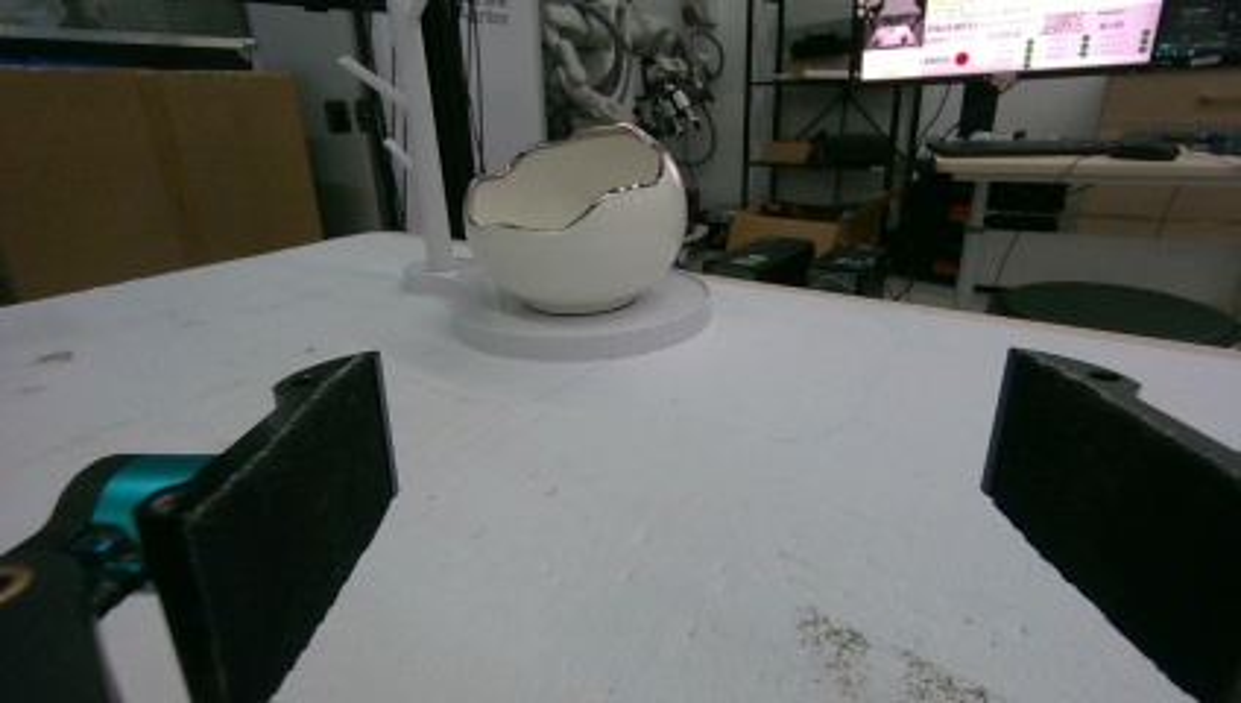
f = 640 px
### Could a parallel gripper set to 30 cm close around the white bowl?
yes

